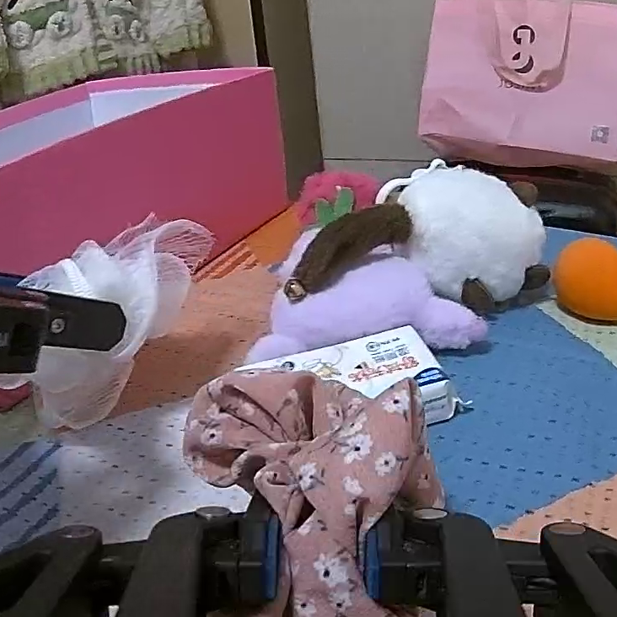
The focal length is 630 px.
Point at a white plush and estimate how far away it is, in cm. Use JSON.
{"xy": [470, 228], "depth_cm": 29.0}
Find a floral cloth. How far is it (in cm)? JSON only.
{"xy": [325, 453], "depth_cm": 11.9}
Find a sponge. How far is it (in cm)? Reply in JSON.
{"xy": [597, 285], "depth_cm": 28.9}
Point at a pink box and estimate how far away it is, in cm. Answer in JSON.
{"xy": [16, 186], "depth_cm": 25.8}
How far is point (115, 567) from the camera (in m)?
0.09
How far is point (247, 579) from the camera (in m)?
0.10
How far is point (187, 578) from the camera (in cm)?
7.8
